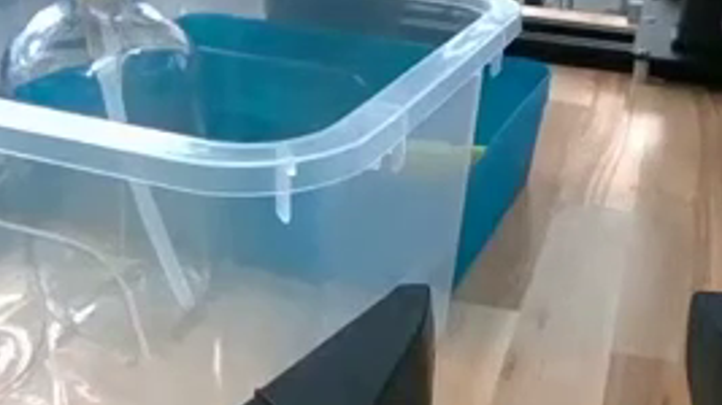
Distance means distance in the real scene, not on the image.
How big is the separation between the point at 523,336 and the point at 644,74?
0.40 meters

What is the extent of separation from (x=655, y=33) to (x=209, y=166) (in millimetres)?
620

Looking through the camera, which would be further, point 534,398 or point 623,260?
point 623,260

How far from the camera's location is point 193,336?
259 millimetres

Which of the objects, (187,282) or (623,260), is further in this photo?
(623,260)

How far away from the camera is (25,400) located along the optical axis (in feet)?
1.00

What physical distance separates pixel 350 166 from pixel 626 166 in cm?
34.4

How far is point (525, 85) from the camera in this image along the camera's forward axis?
521 mm

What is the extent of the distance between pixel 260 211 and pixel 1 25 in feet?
0.78

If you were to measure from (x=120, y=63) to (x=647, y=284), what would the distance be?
0.810 feet

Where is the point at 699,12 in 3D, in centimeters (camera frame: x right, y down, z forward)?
(27.0, -15.3, 66.6)

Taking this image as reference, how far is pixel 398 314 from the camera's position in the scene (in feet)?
0.31

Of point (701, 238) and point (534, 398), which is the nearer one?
point (534, 398)

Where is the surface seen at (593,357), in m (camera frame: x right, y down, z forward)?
(0.096, 0.064, 0.353)

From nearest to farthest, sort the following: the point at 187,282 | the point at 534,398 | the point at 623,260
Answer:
1. the point at 187,282
2. the point at 534,398
3. the point at 623,260

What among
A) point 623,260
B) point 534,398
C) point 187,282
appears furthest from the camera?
point 623,260

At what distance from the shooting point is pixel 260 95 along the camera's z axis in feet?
1.33

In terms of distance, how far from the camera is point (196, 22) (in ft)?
1.32

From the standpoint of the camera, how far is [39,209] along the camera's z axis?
245 mm

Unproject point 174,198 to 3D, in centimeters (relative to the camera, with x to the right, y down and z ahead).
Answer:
(-4.4, -0.1, 22.3)

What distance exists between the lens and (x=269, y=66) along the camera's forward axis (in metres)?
0.40

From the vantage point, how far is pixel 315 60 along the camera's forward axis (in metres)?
0.39
